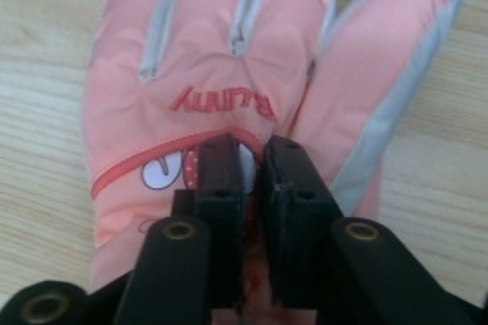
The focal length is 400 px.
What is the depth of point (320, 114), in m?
0.114
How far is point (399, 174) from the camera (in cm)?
14.6
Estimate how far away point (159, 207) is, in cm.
9.8
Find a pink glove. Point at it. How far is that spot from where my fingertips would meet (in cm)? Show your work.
Where the fingertips would meet: pixel (239, 174), depth ~ 11.2 cm
Pink glove: pixel (229, 55), depth ~ 12.1 cm
Forward = object depth - fingertip depth = 12.1 - 11.2 = 0.9 cm
Right of the fingertips ~ -0.2 cm
Down from the fingertips ~ -3.6 cm
Straight-line distance = sqrt(forward**2 + right**2 + down**2) = sqrt(0.9**2 + (-0.2)**2 + (-3.6)**2) = 3.7 cm
